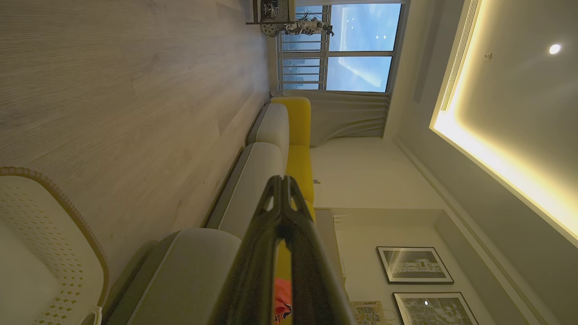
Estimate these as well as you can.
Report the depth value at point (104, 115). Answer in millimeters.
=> 563 millimeters
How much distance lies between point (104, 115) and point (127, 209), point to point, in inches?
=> 10.9 inches
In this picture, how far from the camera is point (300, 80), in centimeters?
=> 384.6 centimeters
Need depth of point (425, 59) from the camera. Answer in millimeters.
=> 3134 millimeters
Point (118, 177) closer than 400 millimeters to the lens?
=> no
